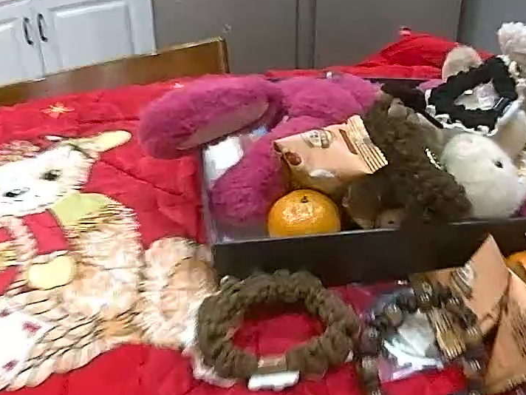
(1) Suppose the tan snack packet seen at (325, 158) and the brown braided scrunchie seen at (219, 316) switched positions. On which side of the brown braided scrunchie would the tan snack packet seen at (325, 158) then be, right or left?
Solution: left
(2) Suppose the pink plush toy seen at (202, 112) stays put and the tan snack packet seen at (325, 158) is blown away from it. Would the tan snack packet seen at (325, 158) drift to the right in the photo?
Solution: yes
